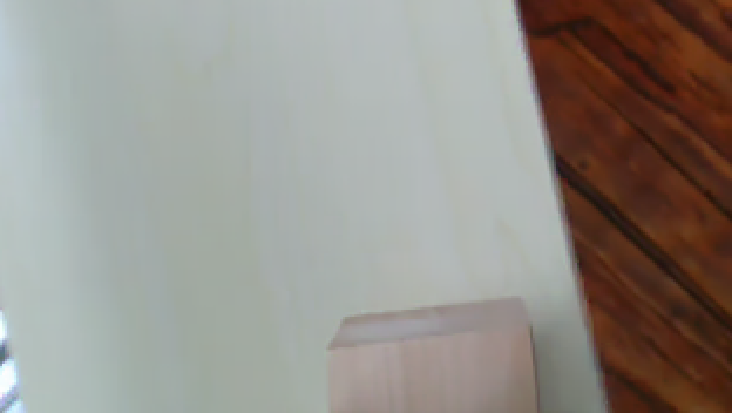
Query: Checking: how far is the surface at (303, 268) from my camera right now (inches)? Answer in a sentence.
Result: The depth of the surface at (303, 268) is 12.3 inches.
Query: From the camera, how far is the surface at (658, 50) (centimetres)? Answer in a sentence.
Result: From the viewpoint of this photo, the surface at (658, 50) is 55.2 centimetres away.
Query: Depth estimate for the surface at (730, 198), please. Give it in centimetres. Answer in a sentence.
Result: The surface at (730, 198) appears at a camera distance of 55.4 centimetres.
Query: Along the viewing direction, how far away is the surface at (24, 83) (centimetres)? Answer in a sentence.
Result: The surface at (24, 83) lies at roughly 31.6 centimetres from the camera.
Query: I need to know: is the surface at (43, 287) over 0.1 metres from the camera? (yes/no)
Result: yes
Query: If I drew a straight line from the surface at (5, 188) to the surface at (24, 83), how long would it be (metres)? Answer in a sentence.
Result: A straight line from the surface at (5, 188) to the surface at (24, 83) would be 0.031 metres long.
